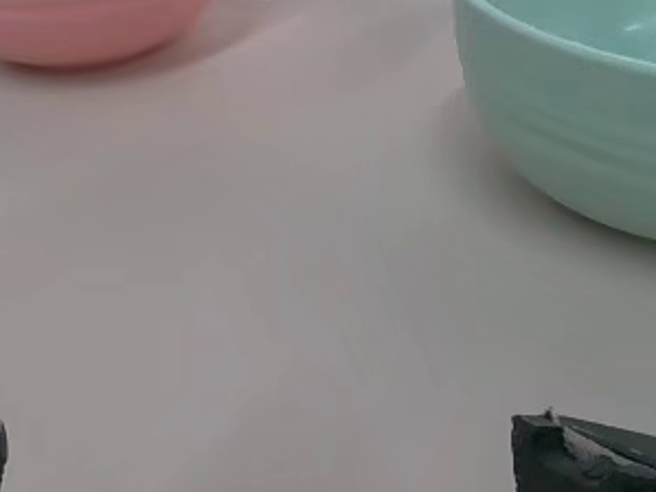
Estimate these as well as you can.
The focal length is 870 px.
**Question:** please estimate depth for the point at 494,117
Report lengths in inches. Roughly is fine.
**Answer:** About 9 inches.

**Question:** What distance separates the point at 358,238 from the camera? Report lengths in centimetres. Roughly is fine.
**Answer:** The depth is 23 centimetres.

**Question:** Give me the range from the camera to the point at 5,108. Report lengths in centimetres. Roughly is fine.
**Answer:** Maybe 29 centimetres.

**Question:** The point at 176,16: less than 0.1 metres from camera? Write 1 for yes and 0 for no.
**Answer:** 0

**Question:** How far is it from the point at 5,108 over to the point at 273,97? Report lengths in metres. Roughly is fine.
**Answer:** I get 0.09 metres.

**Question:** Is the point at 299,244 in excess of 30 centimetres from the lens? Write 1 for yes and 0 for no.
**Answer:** 0

